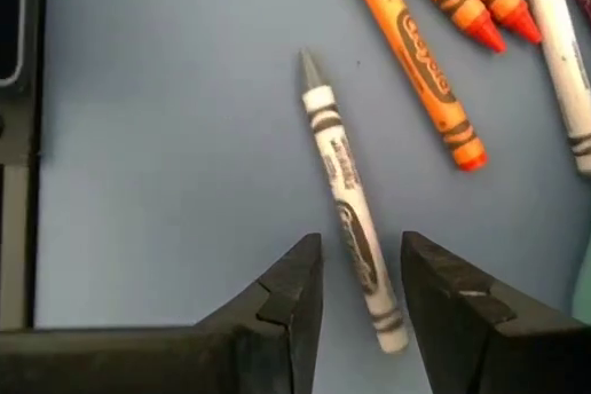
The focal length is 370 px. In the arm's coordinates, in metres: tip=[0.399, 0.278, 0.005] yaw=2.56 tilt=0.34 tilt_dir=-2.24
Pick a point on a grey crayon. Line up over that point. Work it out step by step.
Grey crayon: pixel (351, 222)
Where the gripper would land: (360, 255)
Error right in the picture: about -0.003 m
Error up in the picture: about 0.010 m
Picture right, in the arm's axes = (cos(yaw), sin(yaw)) = (cos(2.56), sin(2.56)) = (-0.836, 0.549)
Picture up, in the arm's axes = (-sin(yaw), cos(yaw)) = (-0.549, -0.836)
Move = error right * picture right + error up * picture up = -0.003 * (-0.836, 0.549) + 0.010 * (-0.549, -0.836) = (-0.003, -0.010) m
New position = tip + move = (0.399, 0.278) + (-0.003, -0.010) = (0.396, 0.268) m
Distance to move = sqrt((-0.003)^2 + (-0.010)^2) = 0.010 m
Lined up before moving (within 0.02 m)? 0.010 < 0.02, so yes
